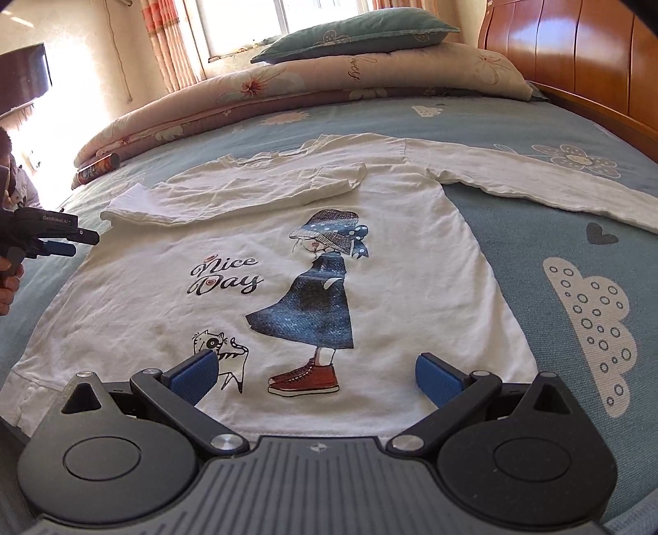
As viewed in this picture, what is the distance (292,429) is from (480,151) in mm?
409

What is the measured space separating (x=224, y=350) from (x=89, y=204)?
0.721m

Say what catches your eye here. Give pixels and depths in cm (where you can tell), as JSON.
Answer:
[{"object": "blue bedspread", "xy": [555, 231], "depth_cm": 21.1}, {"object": "white long-sleeved shirt", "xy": [144, 305], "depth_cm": 24.3}, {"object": "wooden headboard", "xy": [576, 62]}]

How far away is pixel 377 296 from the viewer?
0.199 metres

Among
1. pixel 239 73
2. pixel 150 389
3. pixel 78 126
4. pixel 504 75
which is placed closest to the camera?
pixel 150 389

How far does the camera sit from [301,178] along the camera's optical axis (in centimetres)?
37.7

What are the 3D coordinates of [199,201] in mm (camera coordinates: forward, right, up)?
(400, -168, 114)

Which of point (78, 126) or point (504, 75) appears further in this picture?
point (78, 126)

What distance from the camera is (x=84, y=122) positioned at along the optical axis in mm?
1532

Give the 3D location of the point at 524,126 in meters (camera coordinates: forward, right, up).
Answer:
(0.456, 0.416, 0.315)

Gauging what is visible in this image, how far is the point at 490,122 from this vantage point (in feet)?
1.604

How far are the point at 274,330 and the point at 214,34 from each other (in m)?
2.975

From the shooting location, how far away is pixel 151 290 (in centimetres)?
25.8

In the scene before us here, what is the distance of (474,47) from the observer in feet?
2.388

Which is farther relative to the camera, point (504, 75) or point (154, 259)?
point (504, 75)

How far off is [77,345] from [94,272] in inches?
4.92

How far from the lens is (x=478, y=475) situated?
4.3 centimetres

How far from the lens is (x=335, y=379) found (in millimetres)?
159
